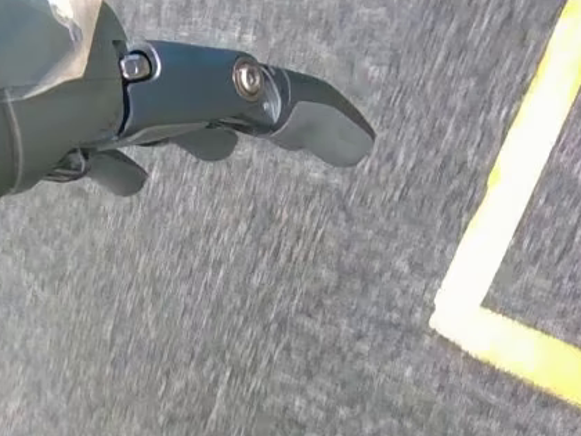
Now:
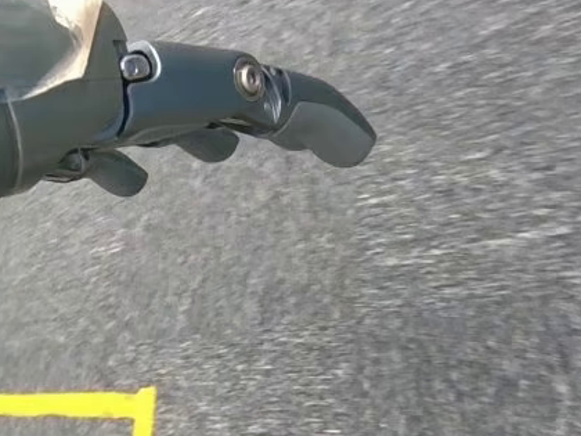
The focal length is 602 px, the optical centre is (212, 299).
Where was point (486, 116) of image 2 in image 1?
out of view
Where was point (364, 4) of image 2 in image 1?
out of view
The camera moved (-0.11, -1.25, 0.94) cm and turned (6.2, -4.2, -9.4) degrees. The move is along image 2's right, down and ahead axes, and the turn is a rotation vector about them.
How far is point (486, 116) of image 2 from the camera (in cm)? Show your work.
Match in image 1: out of view, so can't triangulate
Estimated depth ≈ 47.0 cm
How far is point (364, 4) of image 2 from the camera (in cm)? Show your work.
Match in image 1: out of view, so can't triangulate
Estimated depth ≈ 57.0 cm
